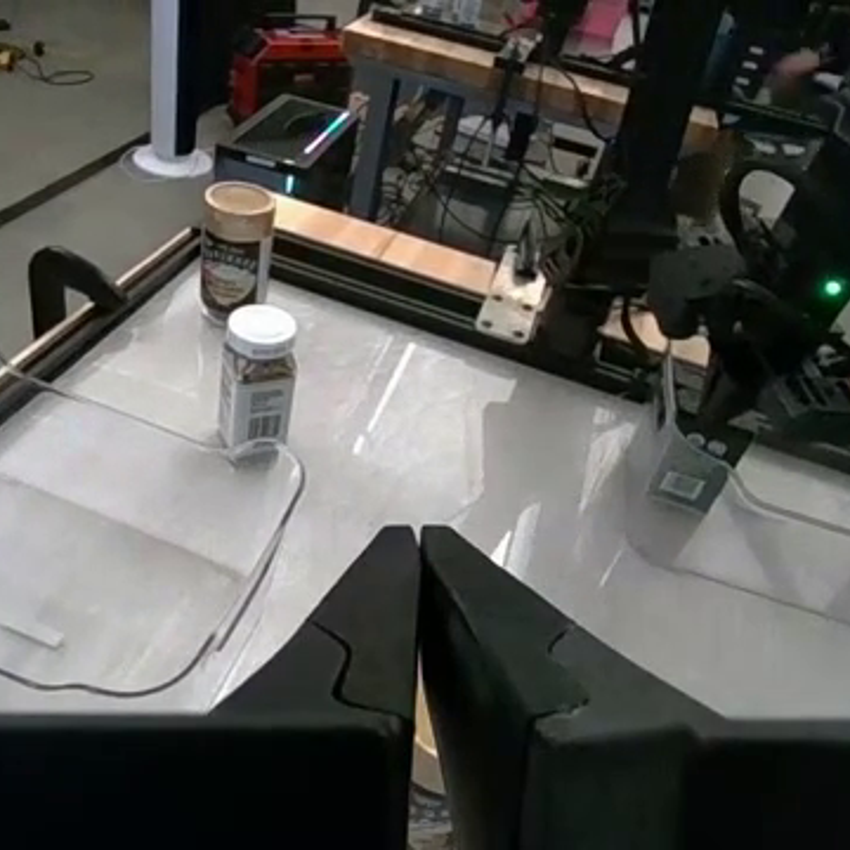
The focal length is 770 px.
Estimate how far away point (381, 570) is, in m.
0.088
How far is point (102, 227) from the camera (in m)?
2.607
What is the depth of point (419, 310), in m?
0.738
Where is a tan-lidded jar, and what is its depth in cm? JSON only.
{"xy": [239, 204], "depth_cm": 62.4}
